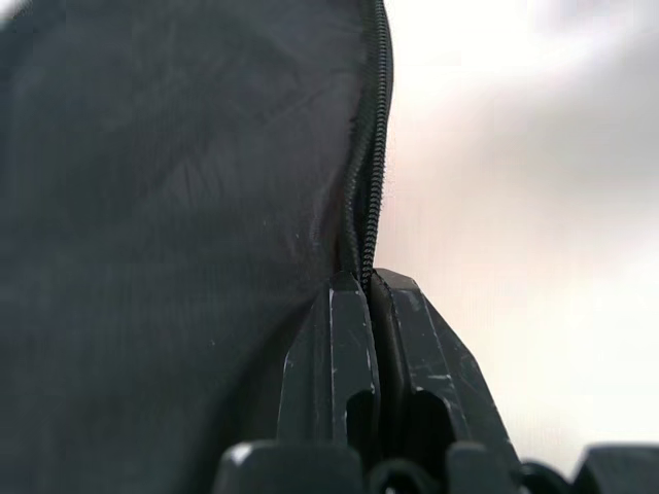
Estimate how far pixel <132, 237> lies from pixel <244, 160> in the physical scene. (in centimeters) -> Estimated: 4.3 centimetres.
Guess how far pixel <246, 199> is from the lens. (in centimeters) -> 12.7 centimetres.
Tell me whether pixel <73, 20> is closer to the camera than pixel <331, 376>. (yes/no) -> No
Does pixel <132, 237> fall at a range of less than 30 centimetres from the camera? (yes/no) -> Yes
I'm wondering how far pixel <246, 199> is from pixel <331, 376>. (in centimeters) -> Looks like 7.8 centimetres.
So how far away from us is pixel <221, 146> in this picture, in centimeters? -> The depth is 14.1 centimetres.
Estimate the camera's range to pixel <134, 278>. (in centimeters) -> Roughly 11.8 centimetres from the viewpoint.
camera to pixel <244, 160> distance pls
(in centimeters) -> 13.5 centimetres from the camera.
